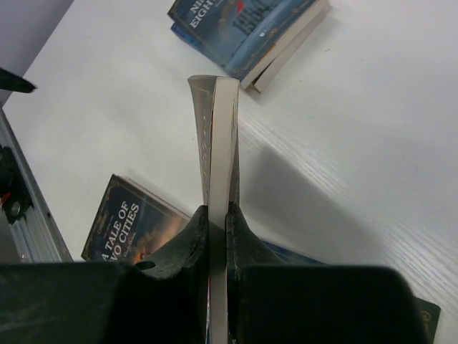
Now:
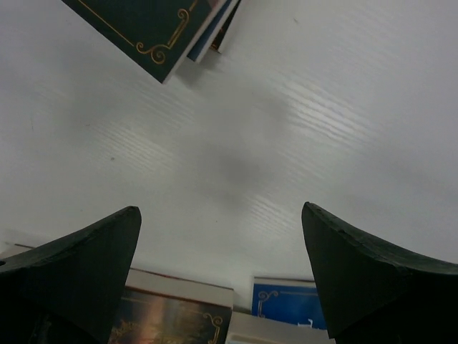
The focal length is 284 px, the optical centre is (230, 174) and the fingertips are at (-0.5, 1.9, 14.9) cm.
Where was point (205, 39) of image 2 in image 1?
[249, 78]
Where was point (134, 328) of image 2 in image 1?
[157, 236]
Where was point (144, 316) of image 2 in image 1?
[166, 228]
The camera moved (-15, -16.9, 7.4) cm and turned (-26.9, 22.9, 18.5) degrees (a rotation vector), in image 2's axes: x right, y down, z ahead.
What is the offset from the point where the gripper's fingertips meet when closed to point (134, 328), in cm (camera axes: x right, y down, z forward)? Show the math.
Same point in image 1: (157, 236)
Lens distortion: small
With the camera's turn undone = (157, 236) rotated by (26.9, -22.9, -18.5) degrees = (23, 145)
Parallax in y = 145 - 328 = -183 px
Pixels from centre = 145 - 174 = -29 px
Depth = (focal length * move down - pixels from centre * move ahead) / parallax = (284 * (-16.9) - (-29) * 7.4) / (-183) = (-4799.6 - (-214.6)) / (-183) = -4585 / (-183) = 25.1 cm
Right of the camera: about -8.5 cm
Down from the camera: about 13.9 cm
From the fingertips = (right, down, depth) - fingertips = (-8.5, 13.9, 25.1) - (-0.5, 1.9, 14.9) = (-8.0, 12.0, 10.2) cm
If I closed now, would that point be between the fingertips? no
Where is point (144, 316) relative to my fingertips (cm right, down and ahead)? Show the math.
Same point in image 1: (166, 228)
Lens distortion: small
With the camera's turn undone = (166, 228) rotated by (26.9, -22.9, -18.5) degrees = (29, 133)
Parallax in y = 133 - 316 = -183 px
Pixels from centre = 133 - 174 = -41 px
Depth = (focal length * move down - pixels from centre * move ahead) / parallax = (284 * (-16.9) - (-41) * 7.4) / (-183) = (-4799.6 - (-303.4)) / (-183) = -4496.2 / (-183) = 24.6 cm
Right of the camera: about -7.5 cm
Down from the camera: about 12.5 cm
From the fingertips = (right, down, depth) - fingertips = (-7.5, 12.5, 24.6) - (-0.5, 1.9, 14.9) = (-7.0, 10.6, 9.7) cm
If I closed now, would that point be between the fingertips? no
